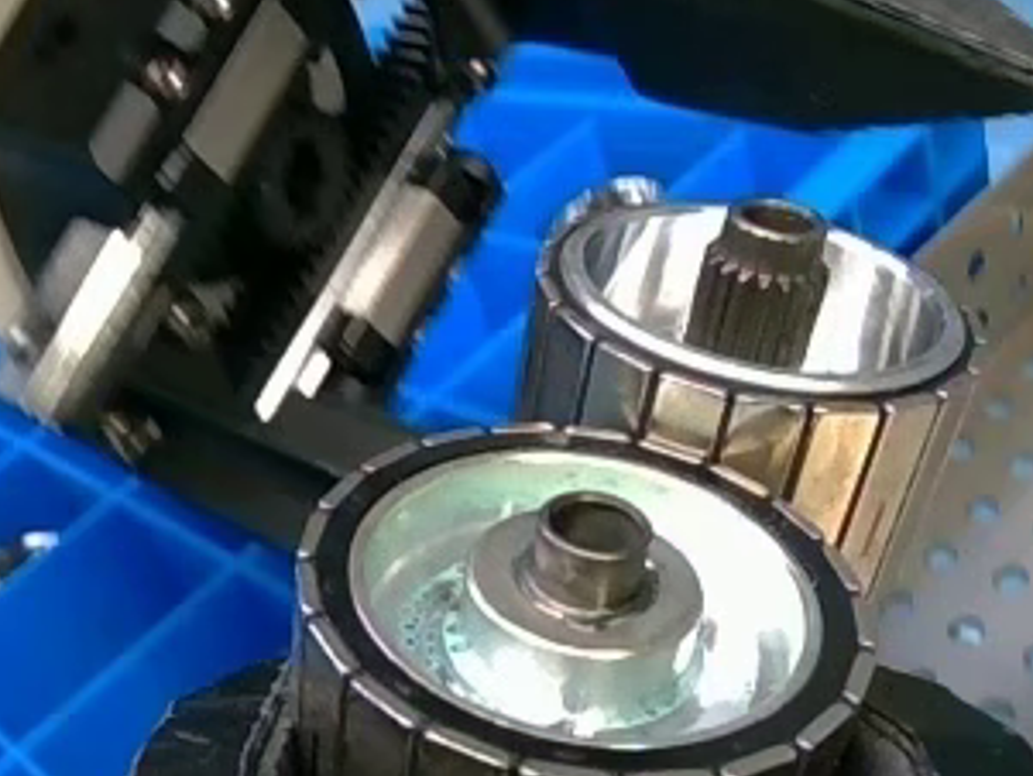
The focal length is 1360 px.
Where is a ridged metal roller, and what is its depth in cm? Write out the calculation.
Location: (585, 660)
Edge pixels: (301, 703), (846, 734)
Span in pixels = sqrt((846 - 301)^2 + (734 - 703)^2) = 546 px
Physical span ≈ 3.2 cm
Depth = focal length * physical span / span in pixels = 1360 * 3.2 / 546 = 8.0 cm
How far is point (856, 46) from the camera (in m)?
0.13
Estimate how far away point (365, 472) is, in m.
0.10
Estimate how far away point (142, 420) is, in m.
0.15
